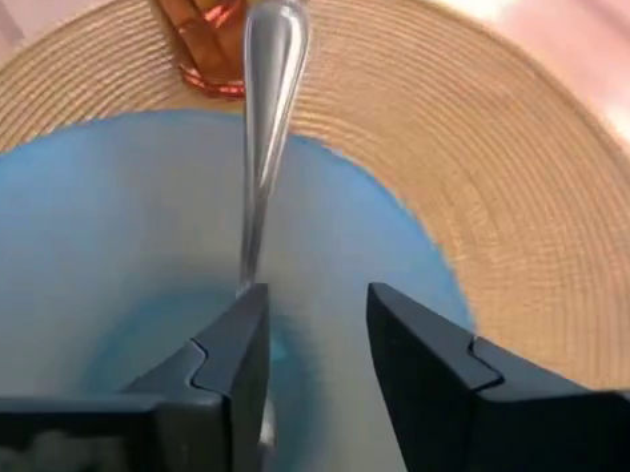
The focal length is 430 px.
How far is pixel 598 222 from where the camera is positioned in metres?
0.215

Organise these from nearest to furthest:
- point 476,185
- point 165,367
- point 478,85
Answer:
point 165,367
point 476,185
point 478,85

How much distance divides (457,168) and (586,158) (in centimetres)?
6.9

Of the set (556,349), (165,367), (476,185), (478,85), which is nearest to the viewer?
(165,367)

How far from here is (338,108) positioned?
224 mm

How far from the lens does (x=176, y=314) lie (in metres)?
0.174

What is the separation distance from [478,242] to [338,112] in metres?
0.094

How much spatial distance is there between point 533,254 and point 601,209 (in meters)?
0.046

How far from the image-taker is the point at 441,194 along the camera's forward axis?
0.212 metres

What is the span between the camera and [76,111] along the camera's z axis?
0.673 feet

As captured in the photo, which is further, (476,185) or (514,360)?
(476,185)

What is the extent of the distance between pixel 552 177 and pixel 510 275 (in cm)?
6.0

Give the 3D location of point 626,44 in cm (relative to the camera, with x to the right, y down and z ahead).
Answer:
(18.4, -11.4, 26.6)

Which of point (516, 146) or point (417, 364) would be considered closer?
point (417, 364)

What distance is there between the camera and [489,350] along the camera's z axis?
0.073m

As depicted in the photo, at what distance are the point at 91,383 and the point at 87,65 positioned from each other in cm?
15.7

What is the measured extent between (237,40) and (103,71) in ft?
0.273

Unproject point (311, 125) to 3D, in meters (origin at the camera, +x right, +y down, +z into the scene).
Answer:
(-0.002, -0.056, 0.219)

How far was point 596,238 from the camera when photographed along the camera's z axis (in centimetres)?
21.2

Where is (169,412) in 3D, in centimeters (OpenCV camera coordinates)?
(-1.3, 1.5, 3.7)

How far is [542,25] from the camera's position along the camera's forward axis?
0.264 m

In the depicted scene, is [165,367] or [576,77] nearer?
[165,367]

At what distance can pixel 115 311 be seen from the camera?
16.6cm
